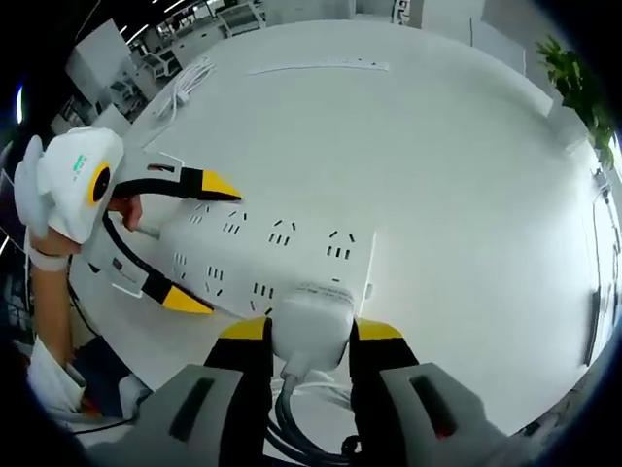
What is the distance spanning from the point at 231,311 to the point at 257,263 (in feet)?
0.160

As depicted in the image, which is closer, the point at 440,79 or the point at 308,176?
the point at 308,176

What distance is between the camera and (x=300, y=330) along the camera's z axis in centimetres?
9.1

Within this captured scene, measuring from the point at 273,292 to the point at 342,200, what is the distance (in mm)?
105

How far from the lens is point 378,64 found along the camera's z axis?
286mm

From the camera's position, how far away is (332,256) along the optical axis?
0.150 metres

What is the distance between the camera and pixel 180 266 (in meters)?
0.165

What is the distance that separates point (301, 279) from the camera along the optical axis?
0.471 feet

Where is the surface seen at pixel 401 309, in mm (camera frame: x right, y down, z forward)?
(75, 64, 150)

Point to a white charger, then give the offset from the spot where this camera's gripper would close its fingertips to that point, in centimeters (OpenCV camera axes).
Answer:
[311, 313], offset (-1.1, -1.6, -3.4)

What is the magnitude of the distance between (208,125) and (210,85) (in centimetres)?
19.6

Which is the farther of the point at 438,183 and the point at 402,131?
the point at 402,131

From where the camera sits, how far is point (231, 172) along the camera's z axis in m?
0.226

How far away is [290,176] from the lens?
210 mm

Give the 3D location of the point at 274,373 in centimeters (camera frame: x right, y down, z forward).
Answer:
(-3.3, 12.5, 14.9)

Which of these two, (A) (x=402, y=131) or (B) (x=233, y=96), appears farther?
(B) (x=233, y=96)

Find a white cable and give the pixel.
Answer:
(190, 83)

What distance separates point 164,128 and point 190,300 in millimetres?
381

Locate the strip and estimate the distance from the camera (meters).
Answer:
(292, 259), 0.148 meters

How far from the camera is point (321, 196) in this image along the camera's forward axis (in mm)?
196
